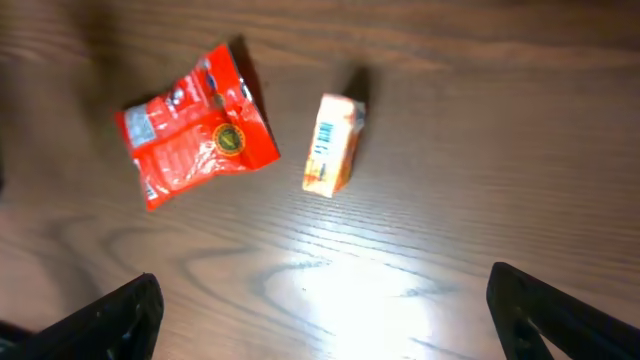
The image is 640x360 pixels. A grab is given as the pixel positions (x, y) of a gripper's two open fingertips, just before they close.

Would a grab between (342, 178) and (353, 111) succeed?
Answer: No

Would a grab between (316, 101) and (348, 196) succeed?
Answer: Yes

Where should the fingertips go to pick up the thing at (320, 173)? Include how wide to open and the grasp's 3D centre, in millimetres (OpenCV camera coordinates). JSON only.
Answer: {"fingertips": [[310, 136], [367, 152]], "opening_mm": 48, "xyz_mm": [17, -28, 260]}

